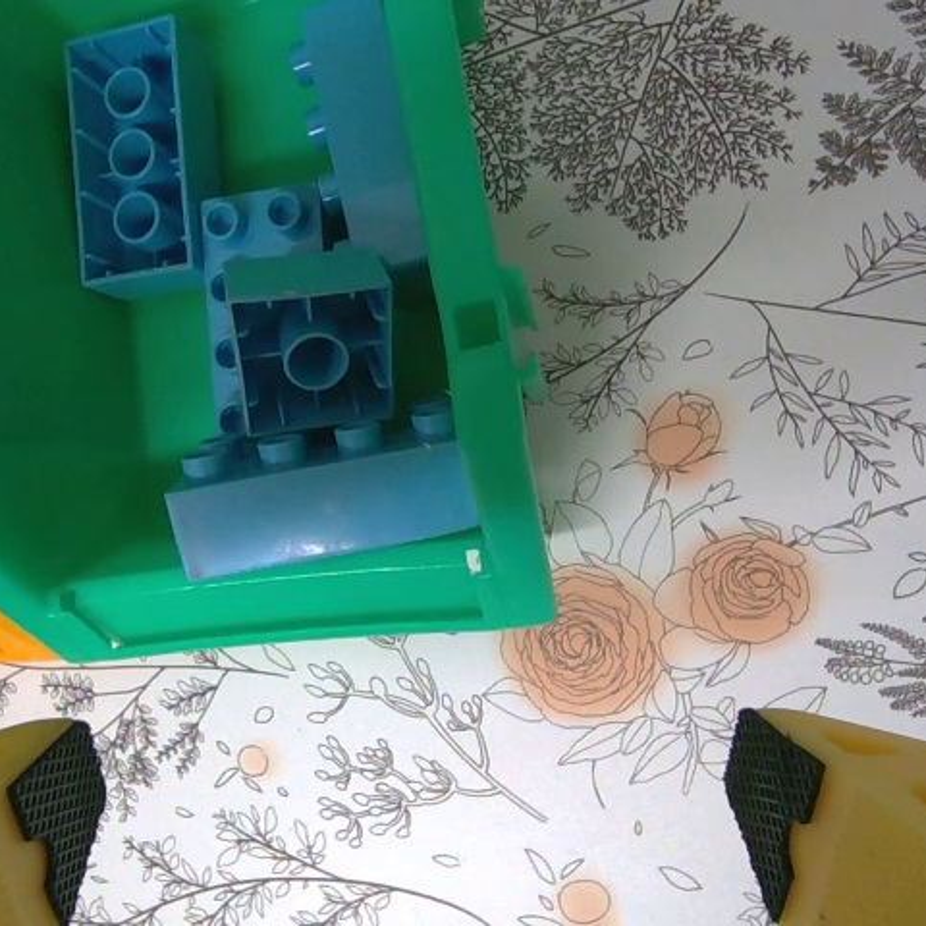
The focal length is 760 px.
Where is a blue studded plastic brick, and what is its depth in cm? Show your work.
Pixel: (139, 78)
Opposite edges: (73, 162), (217, 152)
Apparent size = sqrt((217 - 73)**2 + (162 - 152)**2) = 144 px
Real size ~ 3.6 cm
Depth = focal length * real size / apparent size = 760 * 3.6 / 144 = 19.0 cm
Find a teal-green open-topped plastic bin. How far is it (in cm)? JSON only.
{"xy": [37, 406], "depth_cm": 17.0}
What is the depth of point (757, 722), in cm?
8.7
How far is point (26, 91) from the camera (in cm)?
18.0
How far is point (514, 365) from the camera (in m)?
0.11
